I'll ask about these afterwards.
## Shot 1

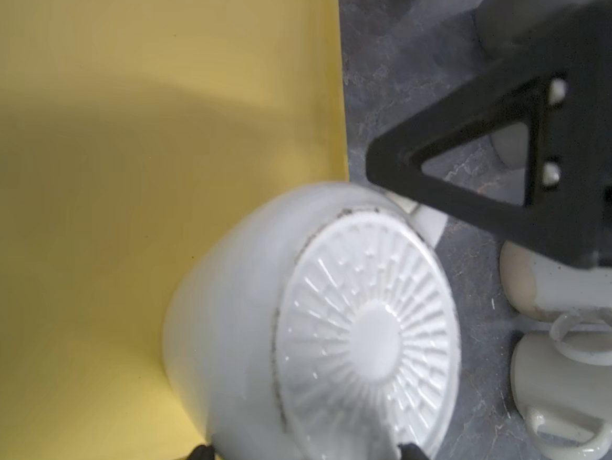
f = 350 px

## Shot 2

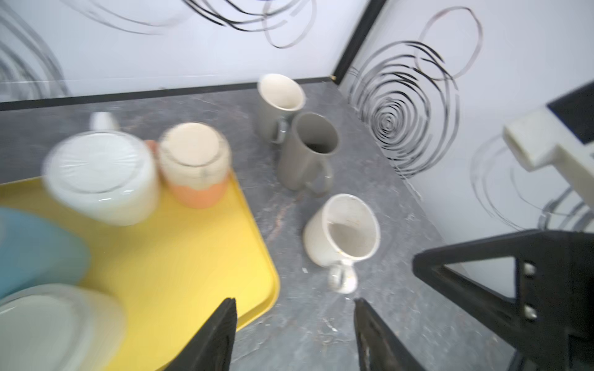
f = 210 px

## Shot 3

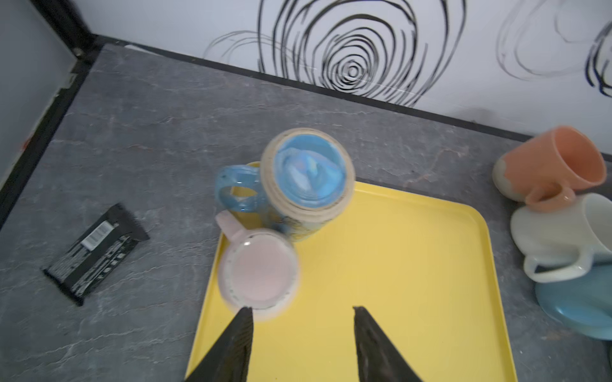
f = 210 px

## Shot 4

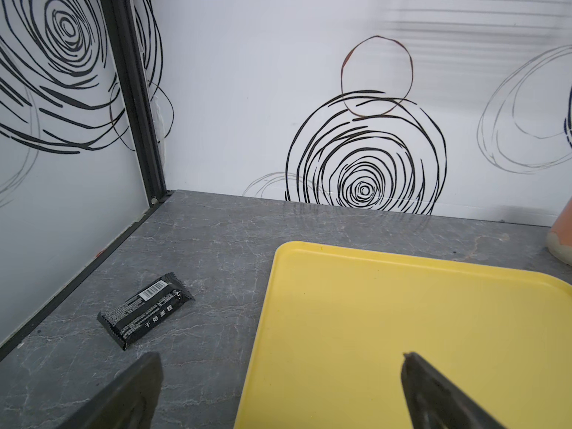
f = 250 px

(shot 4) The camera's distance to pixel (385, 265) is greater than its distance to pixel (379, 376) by 12.3 cm.
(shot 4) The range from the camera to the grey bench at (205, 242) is 36.3 cm.
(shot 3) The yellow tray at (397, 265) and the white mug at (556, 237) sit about 22.3 cm from each other.
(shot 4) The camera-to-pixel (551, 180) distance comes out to 48.1 cm.
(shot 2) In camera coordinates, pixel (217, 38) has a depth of 40.4 cm.
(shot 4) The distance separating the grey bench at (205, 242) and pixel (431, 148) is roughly 43.9 cm.
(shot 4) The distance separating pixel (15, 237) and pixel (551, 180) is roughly 83.7 cm.
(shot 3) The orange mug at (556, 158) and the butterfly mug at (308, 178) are 36.6 cm apart.
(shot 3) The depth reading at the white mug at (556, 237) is 29.3 cm.
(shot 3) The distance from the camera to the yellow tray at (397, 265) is 29.0 cm.
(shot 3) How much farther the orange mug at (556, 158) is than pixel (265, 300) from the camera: 14.2 cm.
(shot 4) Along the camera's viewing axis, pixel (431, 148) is 47.9 cm out.
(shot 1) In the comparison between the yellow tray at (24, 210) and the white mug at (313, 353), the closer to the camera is the white mug.
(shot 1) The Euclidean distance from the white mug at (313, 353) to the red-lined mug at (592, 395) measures 28.0 cm.
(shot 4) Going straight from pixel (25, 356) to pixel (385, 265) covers 39.1 cm.
